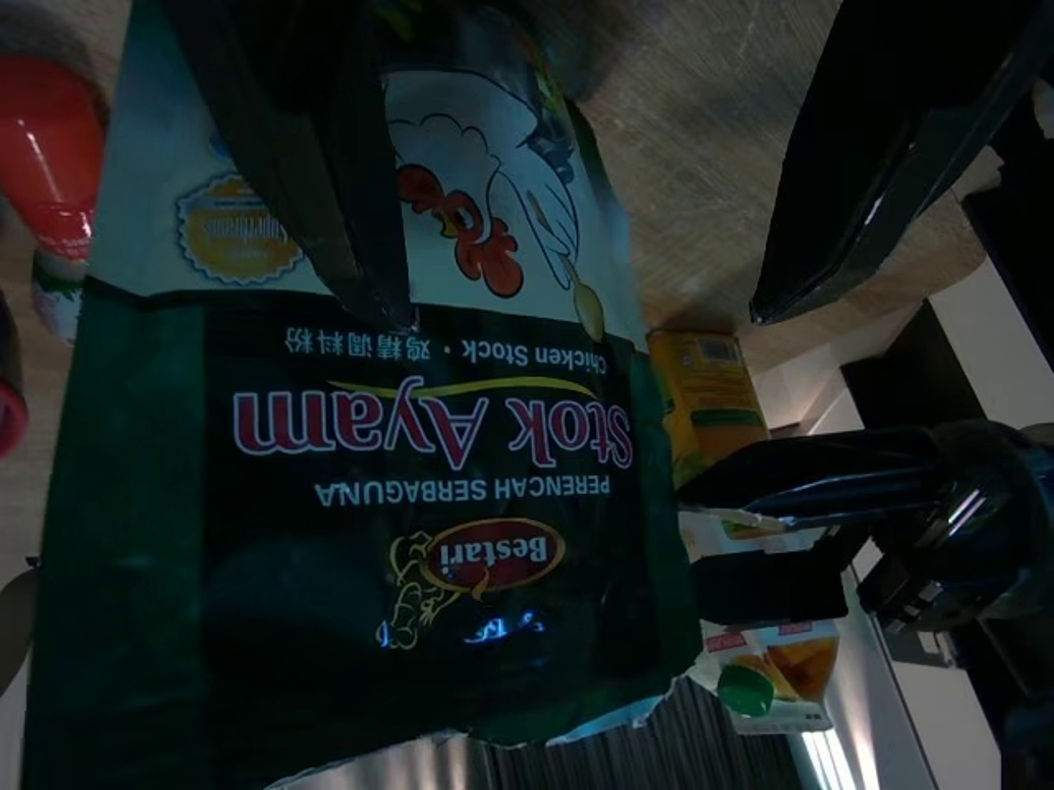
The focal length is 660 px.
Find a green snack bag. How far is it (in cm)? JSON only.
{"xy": [338, 539], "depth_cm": 11.9}
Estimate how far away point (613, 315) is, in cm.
18.0
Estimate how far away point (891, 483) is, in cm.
19.7
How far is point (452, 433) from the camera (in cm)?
13.7
